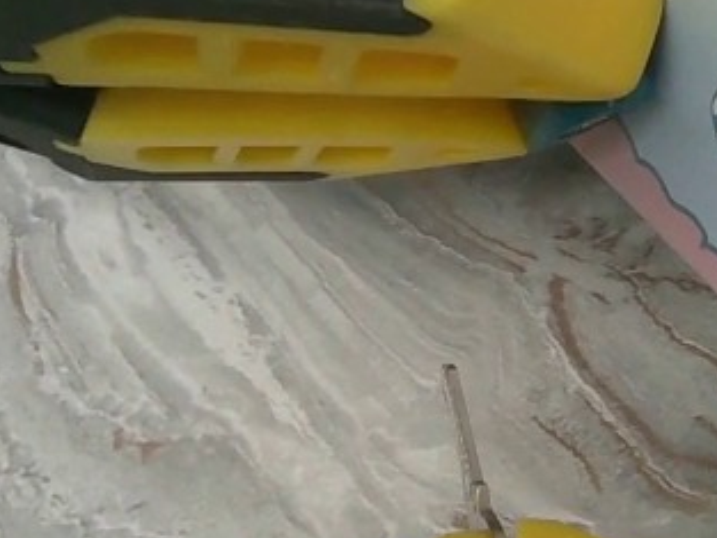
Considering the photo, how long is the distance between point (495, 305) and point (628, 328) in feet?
0.088

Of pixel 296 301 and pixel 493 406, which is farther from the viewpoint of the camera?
pixel 296 301

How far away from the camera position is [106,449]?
0.189 metres

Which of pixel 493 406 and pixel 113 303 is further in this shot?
pixel 113 303

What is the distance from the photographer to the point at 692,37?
0.325 feet

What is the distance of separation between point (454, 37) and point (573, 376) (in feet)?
0.309

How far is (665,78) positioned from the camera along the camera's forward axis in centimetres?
10.7

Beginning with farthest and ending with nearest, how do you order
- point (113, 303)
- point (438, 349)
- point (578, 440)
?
point (113, 303) > point (438, 349) > point (578, 440)

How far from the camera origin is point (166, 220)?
0.722 ft

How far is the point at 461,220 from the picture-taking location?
0.190 m

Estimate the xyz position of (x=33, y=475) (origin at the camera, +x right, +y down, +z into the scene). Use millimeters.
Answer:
(-64, 41, 192)

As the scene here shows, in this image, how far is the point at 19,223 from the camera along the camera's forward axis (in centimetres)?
23.7

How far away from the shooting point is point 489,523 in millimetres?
152

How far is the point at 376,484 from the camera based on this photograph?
0.539 feet

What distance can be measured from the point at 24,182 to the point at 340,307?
0.104 meters

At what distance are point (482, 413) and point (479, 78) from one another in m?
0.085

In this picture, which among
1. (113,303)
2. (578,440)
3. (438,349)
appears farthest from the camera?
(113,303)

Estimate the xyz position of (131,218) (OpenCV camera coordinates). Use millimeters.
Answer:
(-53, -12, 225)

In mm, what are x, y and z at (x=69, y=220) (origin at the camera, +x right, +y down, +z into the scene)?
(-70, -12, 232)

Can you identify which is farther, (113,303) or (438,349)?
(113,303)

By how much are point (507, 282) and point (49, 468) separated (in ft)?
0.326

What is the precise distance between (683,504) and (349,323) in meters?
0.075

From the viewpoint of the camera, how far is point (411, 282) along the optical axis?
0.609 ft
